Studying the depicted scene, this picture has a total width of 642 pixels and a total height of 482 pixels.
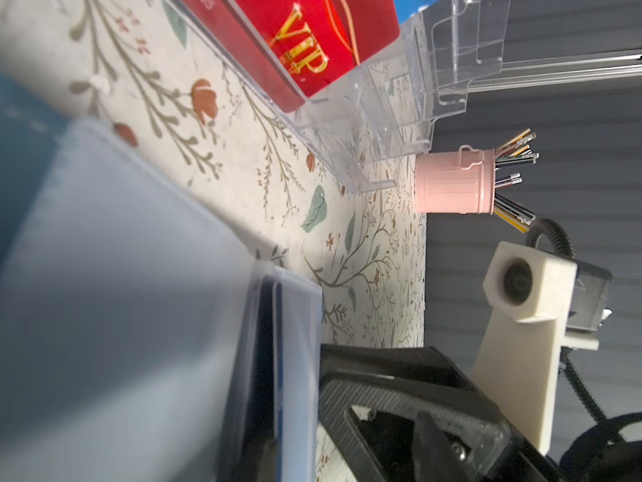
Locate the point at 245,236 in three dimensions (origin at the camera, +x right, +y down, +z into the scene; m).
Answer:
(-0.027, -0.002, 0.130)

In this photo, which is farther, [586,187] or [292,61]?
[586,187]

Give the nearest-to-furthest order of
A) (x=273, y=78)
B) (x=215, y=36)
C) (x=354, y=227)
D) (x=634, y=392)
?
1. (x=215, y=36)
2. (x=273, y=78)
3. (x=354, y=227)
4. (x=634, y=392)

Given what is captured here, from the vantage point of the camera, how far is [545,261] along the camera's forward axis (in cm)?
14.9

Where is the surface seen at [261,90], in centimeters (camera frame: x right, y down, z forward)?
(-2.2, -5.3, 13.2)

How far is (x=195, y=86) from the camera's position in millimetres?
105

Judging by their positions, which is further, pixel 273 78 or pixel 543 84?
pixel 543 84

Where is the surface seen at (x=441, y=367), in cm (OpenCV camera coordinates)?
(6.4, 6.2, 18.1)

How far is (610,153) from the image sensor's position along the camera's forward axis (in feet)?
2.10

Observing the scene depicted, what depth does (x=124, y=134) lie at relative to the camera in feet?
0.28

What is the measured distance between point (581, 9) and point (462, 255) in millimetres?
448

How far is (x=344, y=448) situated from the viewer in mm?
141

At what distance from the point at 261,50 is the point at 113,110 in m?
0.05

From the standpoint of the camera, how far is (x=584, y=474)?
0.586 ft

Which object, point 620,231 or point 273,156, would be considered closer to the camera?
point 273,156

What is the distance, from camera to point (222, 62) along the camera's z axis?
0.12 meters

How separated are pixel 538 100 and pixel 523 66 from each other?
7.4cm

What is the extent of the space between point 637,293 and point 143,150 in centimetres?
82.4

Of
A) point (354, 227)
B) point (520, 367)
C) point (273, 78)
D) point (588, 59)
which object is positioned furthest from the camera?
point (588, 59)

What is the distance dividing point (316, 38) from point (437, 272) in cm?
68.3

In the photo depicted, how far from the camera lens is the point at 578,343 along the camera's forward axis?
0.505 feet

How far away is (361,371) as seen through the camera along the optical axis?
0.17 metres

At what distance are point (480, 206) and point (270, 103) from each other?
0.45m
